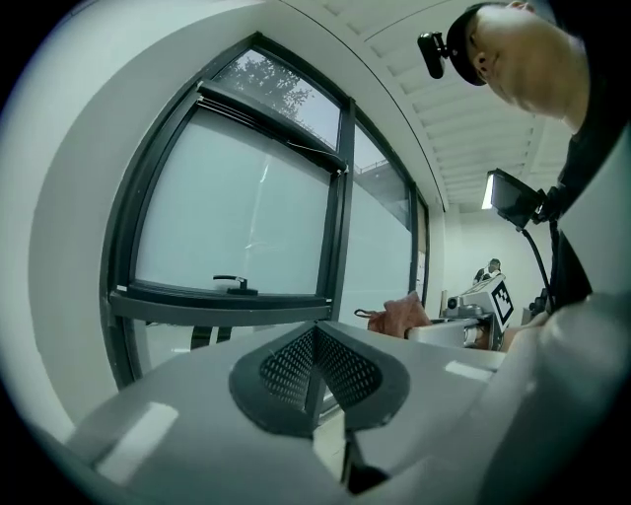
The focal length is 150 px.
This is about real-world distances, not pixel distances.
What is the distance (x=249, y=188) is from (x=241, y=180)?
5.4 centimetres

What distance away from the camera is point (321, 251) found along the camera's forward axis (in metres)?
0.83

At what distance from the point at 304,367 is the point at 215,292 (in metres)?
0.54

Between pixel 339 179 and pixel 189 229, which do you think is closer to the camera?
pixel 189 229

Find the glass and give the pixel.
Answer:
[232, 221]

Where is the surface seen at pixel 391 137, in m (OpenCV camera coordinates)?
(0.881, -1.304, 1.362)

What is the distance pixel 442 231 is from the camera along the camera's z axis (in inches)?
94.03

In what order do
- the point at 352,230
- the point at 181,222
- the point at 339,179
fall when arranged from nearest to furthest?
the point at 181,222 < the point at 339,179 < the point at 352,230

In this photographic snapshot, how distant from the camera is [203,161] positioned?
1.511ft

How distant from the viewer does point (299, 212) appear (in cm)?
74.8

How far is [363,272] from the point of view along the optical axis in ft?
3.61

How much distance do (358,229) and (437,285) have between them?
239.4 centimetres

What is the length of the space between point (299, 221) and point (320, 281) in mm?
344

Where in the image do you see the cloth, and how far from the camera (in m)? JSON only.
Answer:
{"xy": [404, 315], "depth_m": 0.158}

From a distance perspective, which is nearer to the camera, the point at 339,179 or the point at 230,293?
the point at 230,293

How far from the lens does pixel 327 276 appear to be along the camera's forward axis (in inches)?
30.87

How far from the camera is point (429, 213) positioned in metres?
2.58

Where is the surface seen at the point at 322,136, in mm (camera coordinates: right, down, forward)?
(52, -794, 889)

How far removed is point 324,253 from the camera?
81.9cm
